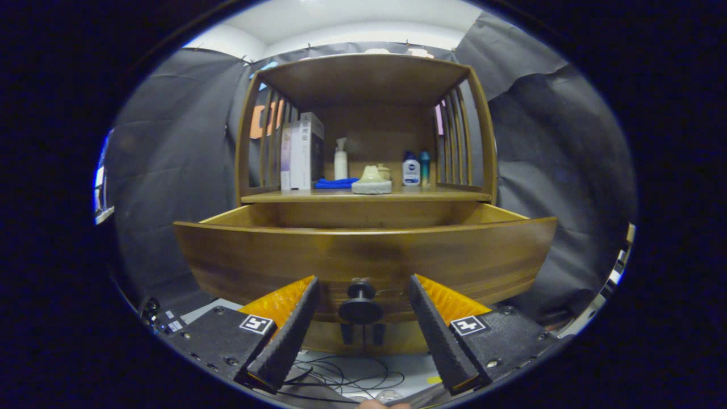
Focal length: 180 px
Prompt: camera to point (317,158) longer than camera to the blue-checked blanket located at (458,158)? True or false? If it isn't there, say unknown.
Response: unknown

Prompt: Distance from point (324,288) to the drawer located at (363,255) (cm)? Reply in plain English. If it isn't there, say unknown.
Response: The estimated distance from point (324,288) to the drawer located at (363,255) is 5.7 cm.

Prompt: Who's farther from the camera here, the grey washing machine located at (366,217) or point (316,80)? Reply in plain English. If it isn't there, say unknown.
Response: unknown

